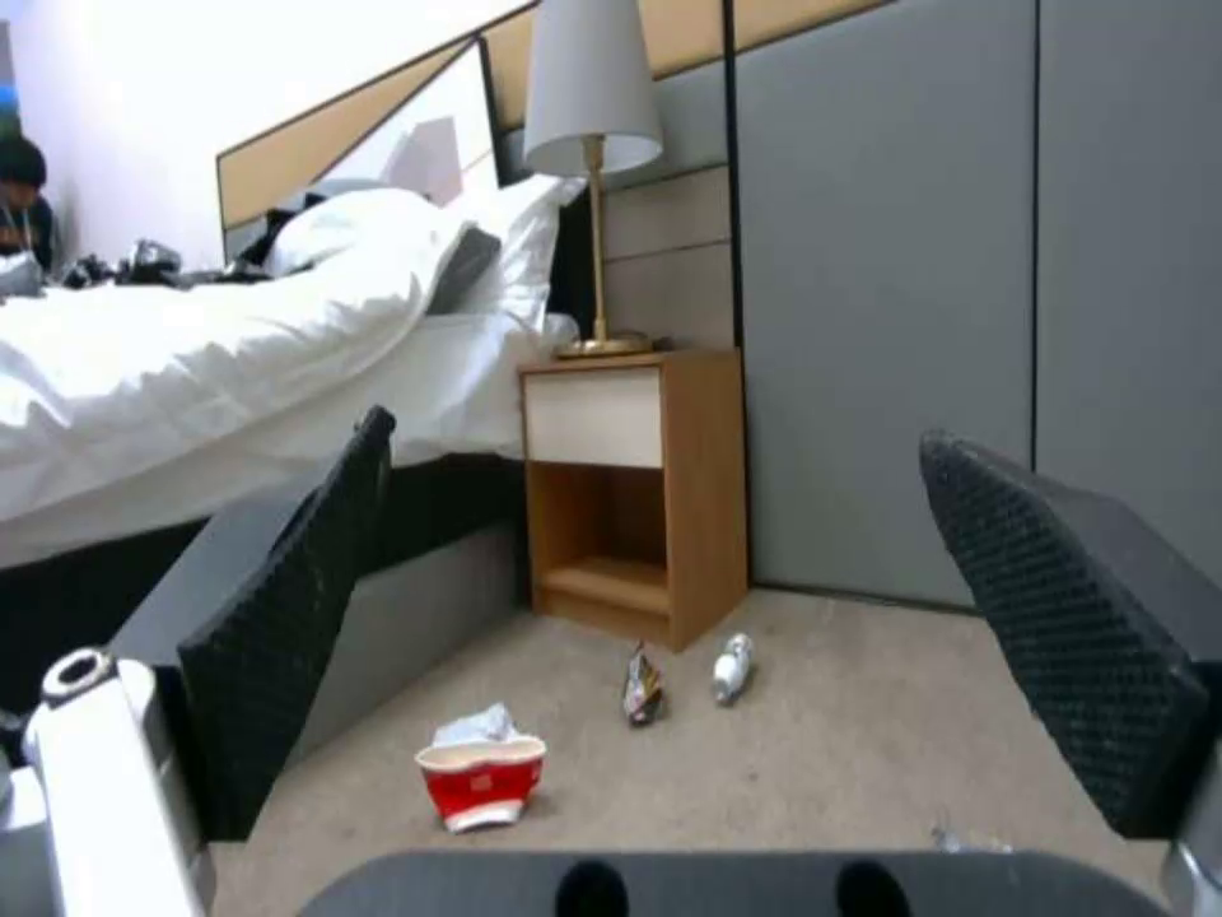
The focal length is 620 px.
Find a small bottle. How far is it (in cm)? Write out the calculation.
Location: (731, 669)
Edge pixels: (717, 700), (748, 637)
Apparent span = √((748 - 717)² + (700 - 637)²) = 70 px
Real span ≈ 10.8 cm
Depth = focal length × real span / apparent span = 620 × 10.8 / 70 = 95.7 cm
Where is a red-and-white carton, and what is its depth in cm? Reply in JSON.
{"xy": [483, 782], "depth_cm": 78.0}
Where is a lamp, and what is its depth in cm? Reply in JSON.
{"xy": [593, 154], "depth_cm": 135.3}
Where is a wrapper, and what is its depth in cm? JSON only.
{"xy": [643, 685], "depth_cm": 99.9}
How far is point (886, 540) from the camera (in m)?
1.296
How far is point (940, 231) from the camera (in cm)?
118.0
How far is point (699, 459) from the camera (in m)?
1.240
